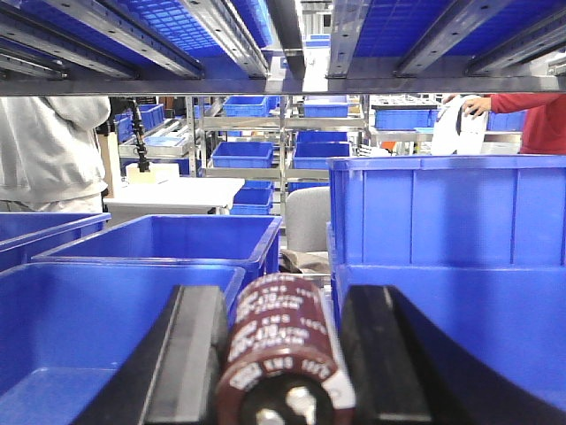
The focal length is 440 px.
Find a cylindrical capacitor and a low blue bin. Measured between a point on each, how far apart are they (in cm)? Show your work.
Cylindrical capacitor: at (286, 375), depth ≈ 8.7 cm
Low blue bin: at (236, 241), depth ≈ 104.8 cm
Offset across the image ≈ 12.9 cm
Depth offset = 104.8 - 8.7 = 96.1 cm
Distance = √(offset across the image² + depth offset²) = √(12.9² + 96.1²) = 97.0 cm
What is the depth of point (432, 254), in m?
0.591
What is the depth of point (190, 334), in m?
0.096
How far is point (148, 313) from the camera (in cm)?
60.6
